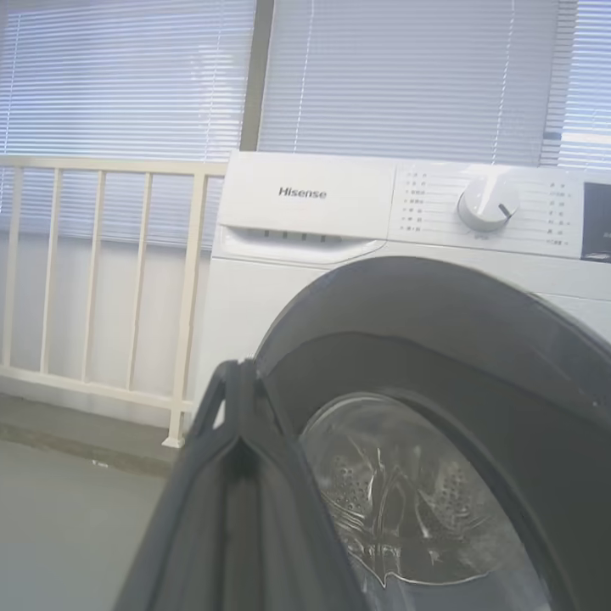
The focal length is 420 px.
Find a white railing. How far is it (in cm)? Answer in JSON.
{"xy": [175, 168], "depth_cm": 129.8}
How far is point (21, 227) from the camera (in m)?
1.442
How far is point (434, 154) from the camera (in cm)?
127.7
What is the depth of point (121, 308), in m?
1.360
